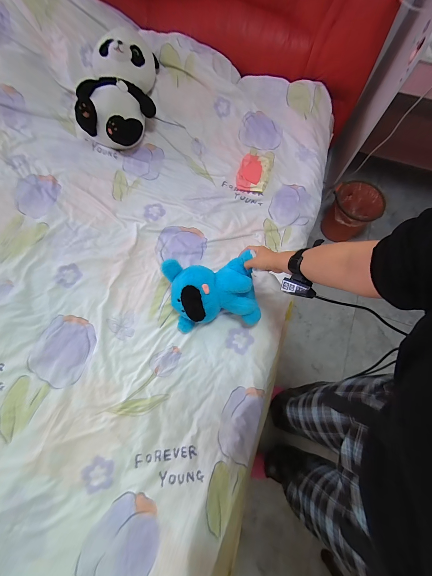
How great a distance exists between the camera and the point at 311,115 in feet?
3.489

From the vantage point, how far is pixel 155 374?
2.381 feet

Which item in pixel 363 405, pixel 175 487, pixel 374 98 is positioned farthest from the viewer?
pixel 374 98

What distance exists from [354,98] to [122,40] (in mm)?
1287

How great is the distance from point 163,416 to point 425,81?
137.1 centimetres

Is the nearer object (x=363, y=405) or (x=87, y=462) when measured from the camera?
(x=363, y=405)

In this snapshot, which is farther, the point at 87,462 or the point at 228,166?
the point at 228,166

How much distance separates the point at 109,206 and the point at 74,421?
2.335 ft

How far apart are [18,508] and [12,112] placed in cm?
137.2

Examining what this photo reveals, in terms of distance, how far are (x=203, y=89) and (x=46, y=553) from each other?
5.139 ft

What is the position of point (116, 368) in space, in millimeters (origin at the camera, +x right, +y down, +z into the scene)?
(-296, 239, 730)

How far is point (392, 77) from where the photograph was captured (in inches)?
52.12

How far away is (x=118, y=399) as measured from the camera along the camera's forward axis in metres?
0.698

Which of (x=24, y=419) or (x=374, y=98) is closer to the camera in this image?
(x=24, y=419)

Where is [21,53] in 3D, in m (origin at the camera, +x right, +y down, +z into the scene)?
(-0.768, -0.924, 0.977)

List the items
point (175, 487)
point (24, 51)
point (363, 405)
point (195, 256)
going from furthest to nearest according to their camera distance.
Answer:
point (24, 51) → point (195, 256) → point (175, 487) → point (363, 405)

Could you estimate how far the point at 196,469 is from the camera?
2.080 ft

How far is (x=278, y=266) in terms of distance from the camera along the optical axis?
22.81 inches

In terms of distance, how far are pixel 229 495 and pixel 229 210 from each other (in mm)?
871

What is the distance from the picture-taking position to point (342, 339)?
125.3cm

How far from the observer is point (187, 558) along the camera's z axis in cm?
57.1

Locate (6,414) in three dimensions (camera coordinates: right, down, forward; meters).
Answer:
(-0.578, 0.348, 0.675)

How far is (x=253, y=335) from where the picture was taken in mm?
750
